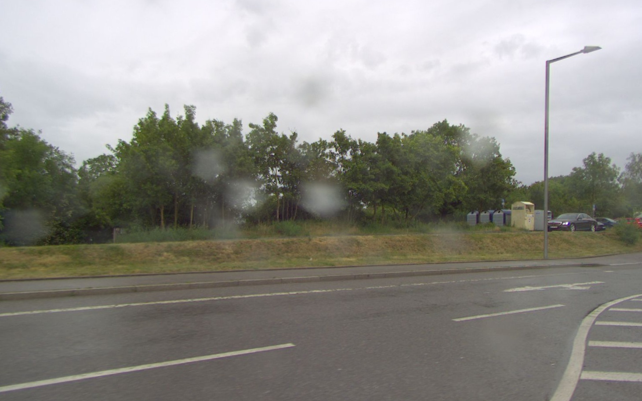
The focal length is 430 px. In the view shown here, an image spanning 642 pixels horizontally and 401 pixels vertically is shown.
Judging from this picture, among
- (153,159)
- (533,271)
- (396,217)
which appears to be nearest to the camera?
(533,271)

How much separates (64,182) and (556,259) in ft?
94.0

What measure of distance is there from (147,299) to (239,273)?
123 inches

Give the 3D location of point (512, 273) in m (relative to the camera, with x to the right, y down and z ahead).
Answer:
(5.45, 2.02, 12.60)

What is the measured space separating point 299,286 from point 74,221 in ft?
80.6

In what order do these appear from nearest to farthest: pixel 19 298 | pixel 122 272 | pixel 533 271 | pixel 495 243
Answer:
pixel 19 298 < pixel 122 272 < pixel 533 271 < pixel 495 243

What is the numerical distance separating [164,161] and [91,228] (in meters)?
15.7

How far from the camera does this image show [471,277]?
37.8 ft

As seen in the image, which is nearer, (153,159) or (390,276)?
(390,276)

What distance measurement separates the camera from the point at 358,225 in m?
25.1

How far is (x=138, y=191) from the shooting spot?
19.8 m

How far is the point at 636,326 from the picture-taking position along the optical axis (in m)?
6.41

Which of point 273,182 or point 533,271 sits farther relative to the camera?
point 273,182

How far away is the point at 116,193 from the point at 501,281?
16.6 m

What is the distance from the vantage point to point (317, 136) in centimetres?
2619

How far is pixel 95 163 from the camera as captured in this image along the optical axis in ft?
125

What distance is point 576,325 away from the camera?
634 cm

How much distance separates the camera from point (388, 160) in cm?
2563

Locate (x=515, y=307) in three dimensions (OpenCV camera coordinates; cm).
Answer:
(334, 178, 755)

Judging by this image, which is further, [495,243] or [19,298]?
[495,243]

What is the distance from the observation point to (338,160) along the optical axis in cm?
2631

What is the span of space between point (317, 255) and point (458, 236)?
27.3ft

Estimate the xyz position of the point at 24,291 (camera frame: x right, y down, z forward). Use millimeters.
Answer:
(-5264, 1551, 7340)
